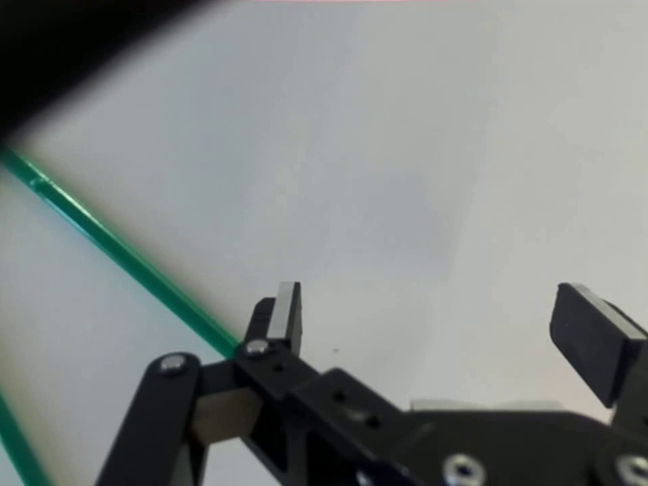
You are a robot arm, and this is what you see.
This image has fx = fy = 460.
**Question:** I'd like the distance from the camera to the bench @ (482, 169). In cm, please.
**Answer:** Close to 19.1 cm.

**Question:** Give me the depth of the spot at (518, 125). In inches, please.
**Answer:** Roughly 7.5 in from the viewpoint.

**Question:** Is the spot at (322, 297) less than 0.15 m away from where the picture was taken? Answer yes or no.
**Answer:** No.

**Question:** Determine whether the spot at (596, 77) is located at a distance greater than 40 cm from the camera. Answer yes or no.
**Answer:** No.

